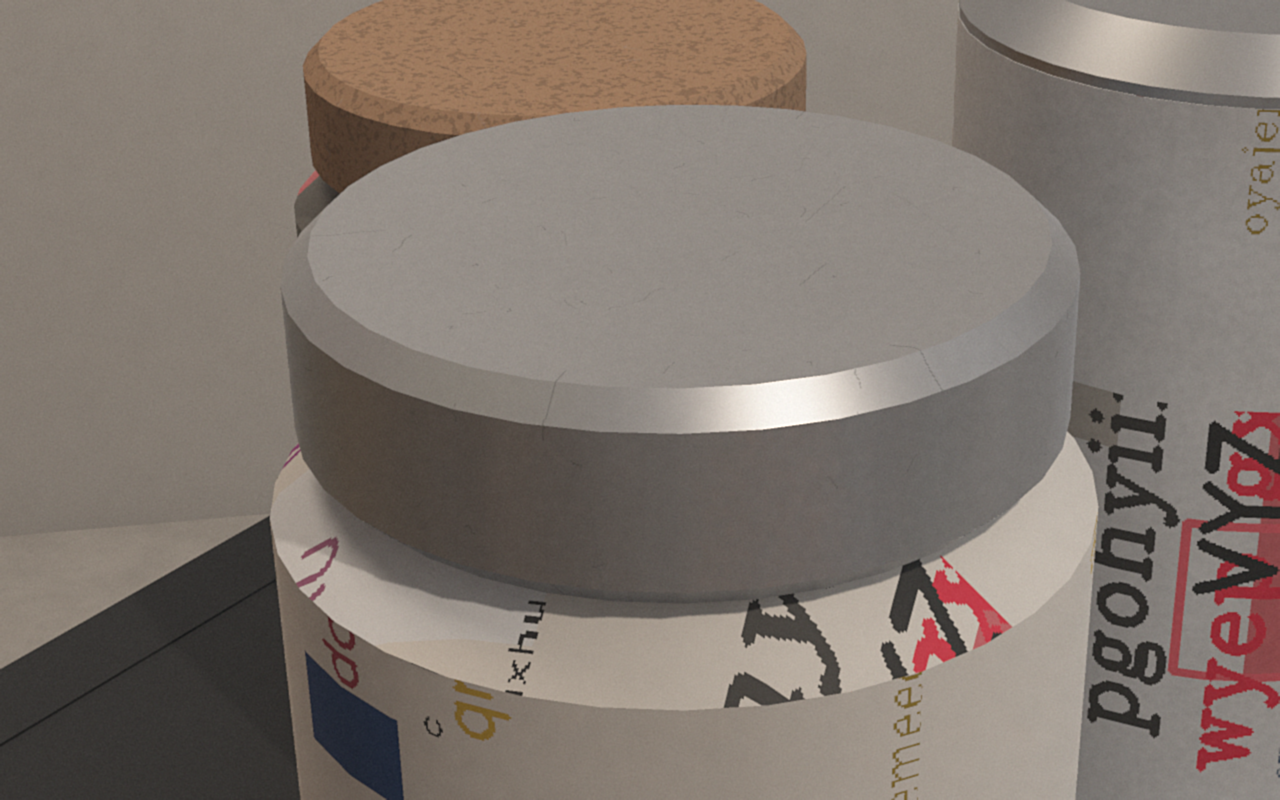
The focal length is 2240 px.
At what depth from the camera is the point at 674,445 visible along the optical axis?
0.133 metres

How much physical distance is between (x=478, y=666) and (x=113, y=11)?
2392 mm

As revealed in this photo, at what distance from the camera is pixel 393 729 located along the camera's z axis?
0.148 meters

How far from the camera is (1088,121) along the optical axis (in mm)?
188

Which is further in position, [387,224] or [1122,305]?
[1122,305]

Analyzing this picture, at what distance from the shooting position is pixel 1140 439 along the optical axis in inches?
7.73

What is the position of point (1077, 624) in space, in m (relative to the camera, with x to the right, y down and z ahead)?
(0.031, 0.016, 0.157)

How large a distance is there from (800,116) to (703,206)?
2.0cm

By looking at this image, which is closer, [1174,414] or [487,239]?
[487,239]

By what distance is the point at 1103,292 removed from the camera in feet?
0.633

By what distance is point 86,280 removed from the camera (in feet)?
8.390

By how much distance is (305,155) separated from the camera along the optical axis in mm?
2528

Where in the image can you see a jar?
(684, 469)

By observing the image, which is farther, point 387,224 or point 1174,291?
point 1174,291

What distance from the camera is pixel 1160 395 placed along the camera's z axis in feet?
0.636

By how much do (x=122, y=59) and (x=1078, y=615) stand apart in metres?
2.402

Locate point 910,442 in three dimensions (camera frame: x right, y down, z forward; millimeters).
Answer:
(17, 3, 137)
